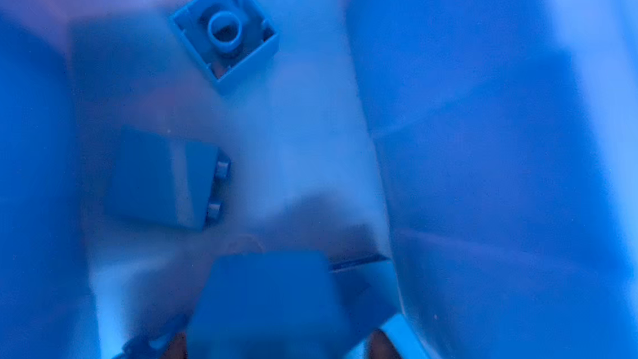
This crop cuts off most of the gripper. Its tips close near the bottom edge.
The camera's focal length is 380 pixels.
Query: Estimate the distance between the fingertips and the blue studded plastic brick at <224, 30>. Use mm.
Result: 108 mm
